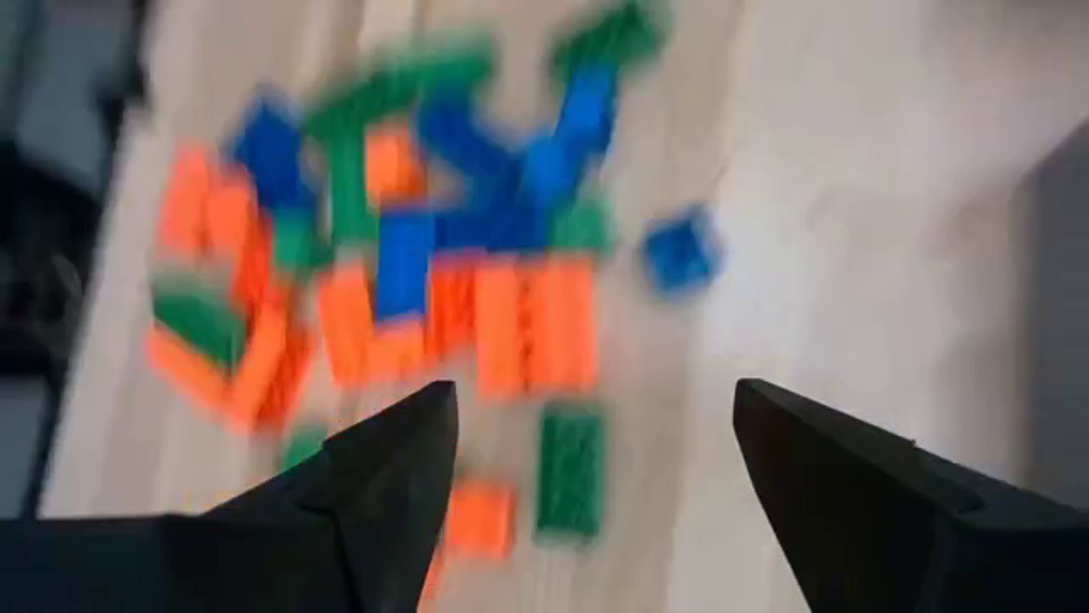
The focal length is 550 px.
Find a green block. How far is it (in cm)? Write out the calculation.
Position in the image: (572, 424)
Edges: (568, 534), (574, 403)
Apparent size = sqrt((574 - 568)**2 + (534 - 403)**2) = 131 px
Real size ~ 6.2 cm
Distance from the camera = focal length * real size / apparent size = 550 * 6.2 / 131 = 26.0 cm
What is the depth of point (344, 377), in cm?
30.0
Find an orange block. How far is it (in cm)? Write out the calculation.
Position in the image: (478, 537)
Edges: (476, 555), (485, 483)
Apparent size = sqrt((485 - 476)**2 + (555 - 483)**2) = 73 px
Real size ~ 3.5 cm
Distance from the camera = focal length * real size / apparent size = 550 * 3.5 / 73 = 26.4 cm
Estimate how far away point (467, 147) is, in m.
0.300
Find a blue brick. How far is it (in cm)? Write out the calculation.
Position in the image: (683, 247)
Edges: (668, 220), (697, 289)
Apparent size = sqrt((697 - 668)**2 + (289 - 220)**2) = 75 px
Real size ~ 3.7 cm
Distance from the camera = focal length * real size / apparent size = 550 * 3.7 / 75 = 27.1 cm
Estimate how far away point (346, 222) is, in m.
0.315
